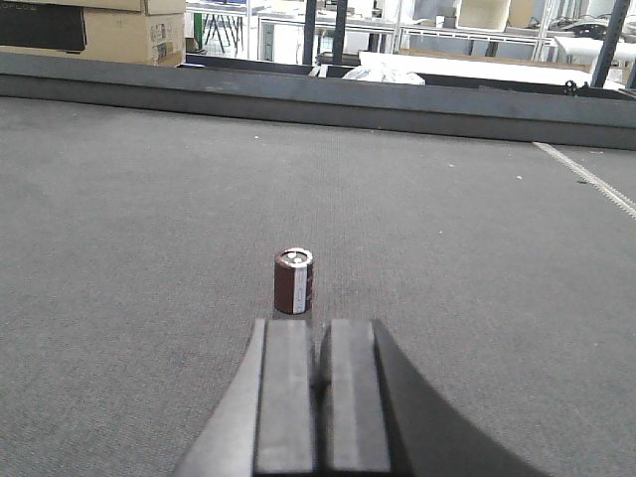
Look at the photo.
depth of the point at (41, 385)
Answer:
11.6 inches
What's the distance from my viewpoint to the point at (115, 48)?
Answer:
35.1 inches
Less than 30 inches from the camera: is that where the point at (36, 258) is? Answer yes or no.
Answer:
Yes
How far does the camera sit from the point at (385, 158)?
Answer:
29.3 inches
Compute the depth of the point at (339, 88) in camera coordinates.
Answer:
33.8 inches
